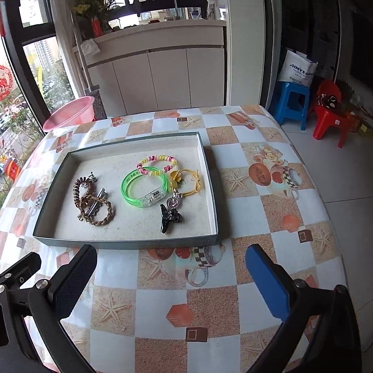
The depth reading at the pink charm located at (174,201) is 0.262 m.
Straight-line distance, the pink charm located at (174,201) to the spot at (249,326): 0.207 m.
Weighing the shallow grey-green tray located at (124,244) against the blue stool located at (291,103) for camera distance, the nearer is the shallow grey-green tray.
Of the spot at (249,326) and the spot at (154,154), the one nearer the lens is the spot at (249,326).
